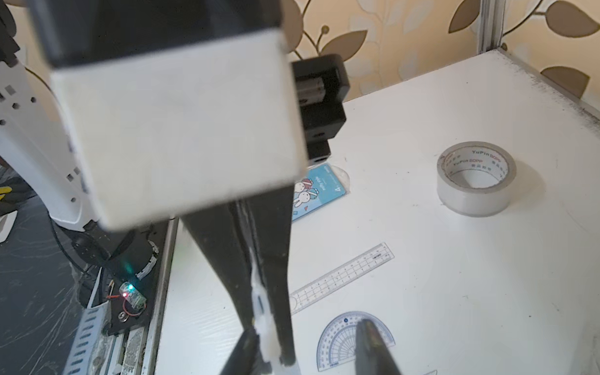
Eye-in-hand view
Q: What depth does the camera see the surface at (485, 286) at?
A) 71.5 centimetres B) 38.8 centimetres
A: B) 38.8 centimetres
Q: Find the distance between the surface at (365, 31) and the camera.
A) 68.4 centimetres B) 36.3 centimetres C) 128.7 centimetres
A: A) 68.4 centimetres
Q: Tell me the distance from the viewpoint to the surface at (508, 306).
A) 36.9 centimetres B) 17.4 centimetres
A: A) 36.9 centimetres
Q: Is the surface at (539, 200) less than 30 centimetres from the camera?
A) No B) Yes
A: A) No
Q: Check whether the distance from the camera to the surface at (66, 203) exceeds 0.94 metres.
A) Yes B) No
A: B) No
